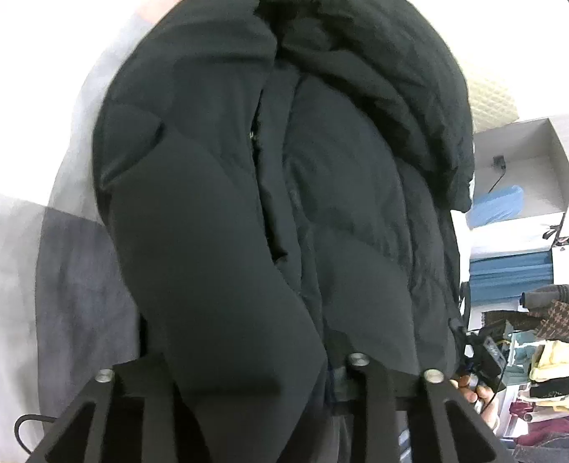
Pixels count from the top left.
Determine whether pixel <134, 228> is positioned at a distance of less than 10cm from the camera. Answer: Yes.
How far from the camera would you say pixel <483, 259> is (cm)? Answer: Roughly 164.6cm.
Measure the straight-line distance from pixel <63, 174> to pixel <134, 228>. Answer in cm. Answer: Roughly 9.2cm.
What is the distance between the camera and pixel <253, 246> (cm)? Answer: Roughly 7.9cm.
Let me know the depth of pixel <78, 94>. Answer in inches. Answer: Roughly 4.3in.
